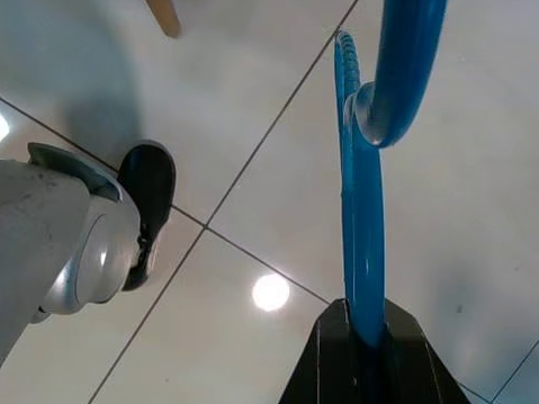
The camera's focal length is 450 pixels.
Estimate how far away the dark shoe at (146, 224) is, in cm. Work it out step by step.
True span ≈ 17.9 cm
Edge pixels: (146, 143), (146, 278)
Apparent span = 278 - 143 = 135 px
Distance = focal length × true span / apparent span = 450 × 17.9 / 135 = 59.7 cm
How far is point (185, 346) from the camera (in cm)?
65.7
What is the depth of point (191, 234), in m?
0.628
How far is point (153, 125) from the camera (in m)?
0.583
